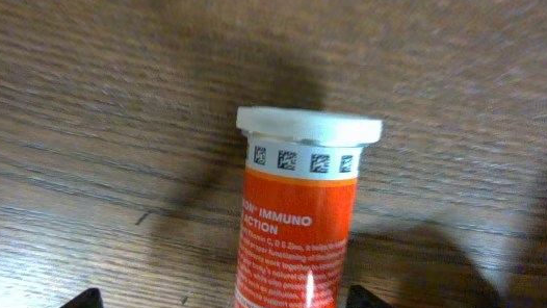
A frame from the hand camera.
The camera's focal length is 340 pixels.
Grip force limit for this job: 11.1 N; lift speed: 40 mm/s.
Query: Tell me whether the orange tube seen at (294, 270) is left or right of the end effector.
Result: right
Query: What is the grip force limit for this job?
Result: 11.1 N
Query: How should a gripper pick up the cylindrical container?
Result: Grip it gently around the body below the lid so the cap isn't pulled off.
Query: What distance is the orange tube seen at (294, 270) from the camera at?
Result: 8 cm
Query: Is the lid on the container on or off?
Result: On
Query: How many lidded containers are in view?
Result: Just one
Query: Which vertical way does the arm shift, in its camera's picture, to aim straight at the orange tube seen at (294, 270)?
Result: up
